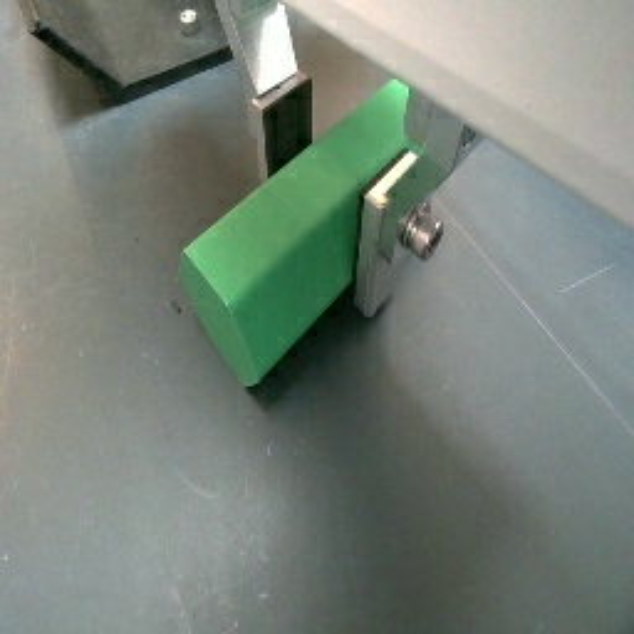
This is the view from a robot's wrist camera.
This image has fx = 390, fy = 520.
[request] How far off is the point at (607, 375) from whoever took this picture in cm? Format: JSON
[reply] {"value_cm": 13.7}
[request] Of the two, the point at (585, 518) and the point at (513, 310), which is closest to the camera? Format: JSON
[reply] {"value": "point at (585, 518)"}
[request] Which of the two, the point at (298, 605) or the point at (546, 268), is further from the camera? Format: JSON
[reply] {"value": "point at (546, 268)"}
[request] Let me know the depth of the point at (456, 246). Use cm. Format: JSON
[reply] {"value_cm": 16.2}
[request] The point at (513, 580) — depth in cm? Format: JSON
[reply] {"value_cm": 10.8}
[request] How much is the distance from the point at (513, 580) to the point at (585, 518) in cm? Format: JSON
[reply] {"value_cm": 2.9}
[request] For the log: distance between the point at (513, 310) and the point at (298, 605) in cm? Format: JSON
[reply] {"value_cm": 11.1}
